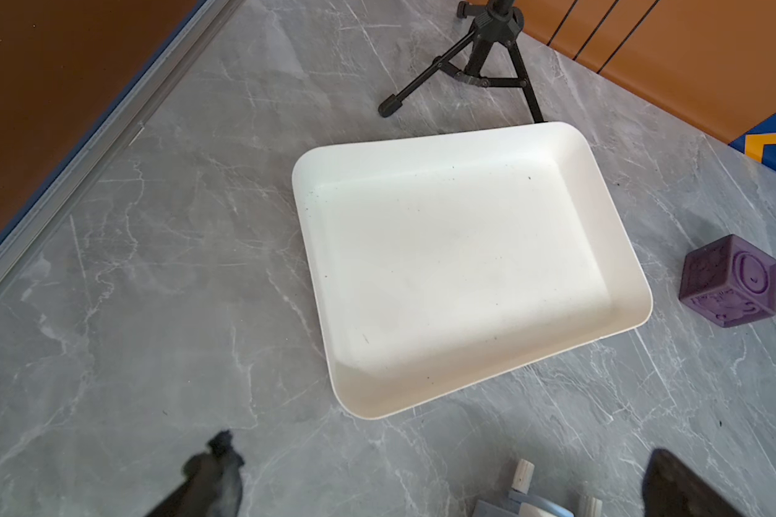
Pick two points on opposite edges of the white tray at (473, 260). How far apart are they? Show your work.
Physical size ≈ 27.2 cm
Opposite edges: (315, 295), (607, 190)
Apparent size = sqrt((607 - 315)^2 + (295 - 190)^2) = 310 px
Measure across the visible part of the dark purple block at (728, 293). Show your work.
Physical size ≈ 8.9 cm
Opposite edges: (726, 327), (732, 235)
Apparent size = sqrt((732 - 726)^2 + (327 - 235)^2) = 92 px
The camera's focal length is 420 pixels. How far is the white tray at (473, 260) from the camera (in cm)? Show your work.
Depth = focal length * physical size / apparent size = 420 * 27.2 / 310 = 36.9 cm
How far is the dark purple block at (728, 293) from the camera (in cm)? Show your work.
Depth = focal length * physical size / apparent size = 420 * 8.9 / 92 = 40.6 cm
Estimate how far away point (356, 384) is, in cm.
30.0
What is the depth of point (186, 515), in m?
0.072
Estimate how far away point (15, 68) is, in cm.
28.4
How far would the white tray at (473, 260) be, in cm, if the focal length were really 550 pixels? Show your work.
Depth = focal length * physical size / apparent size = 550 * 27.2 / 310 = 48.3 cm
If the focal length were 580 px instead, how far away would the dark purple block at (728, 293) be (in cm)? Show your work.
Depth = focal length * physical size / apparent size = 580 * 8.9 / 92 = 56.1 cm
